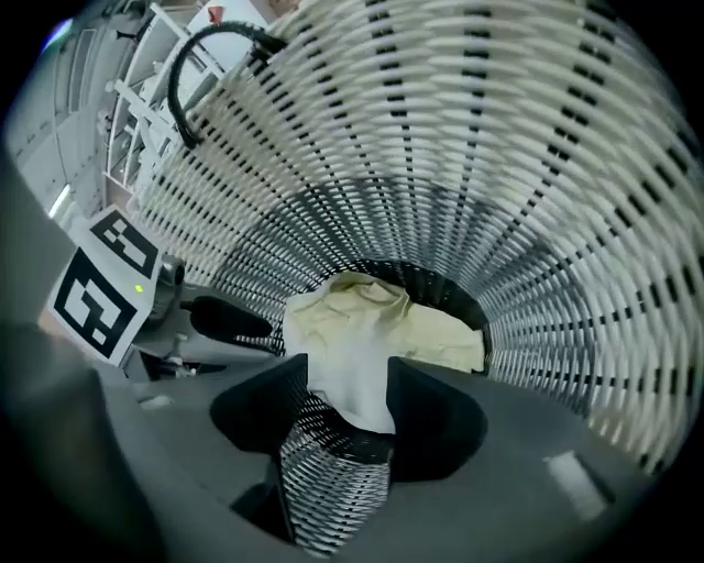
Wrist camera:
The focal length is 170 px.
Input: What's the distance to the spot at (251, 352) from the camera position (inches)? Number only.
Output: 5.2
